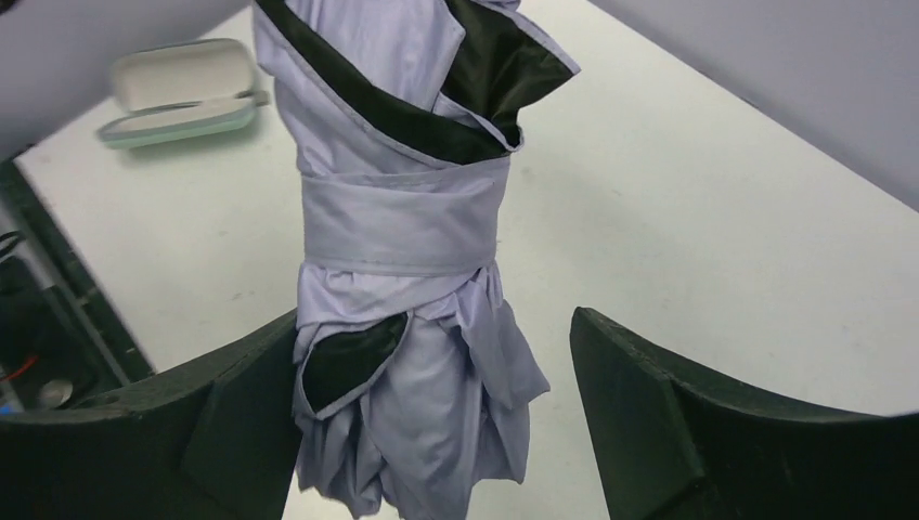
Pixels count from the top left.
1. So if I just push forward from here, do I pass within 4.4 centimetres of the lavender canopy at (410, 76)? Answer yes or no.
No.
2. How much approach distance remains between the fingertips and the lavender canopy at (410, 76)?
17 millimetres.
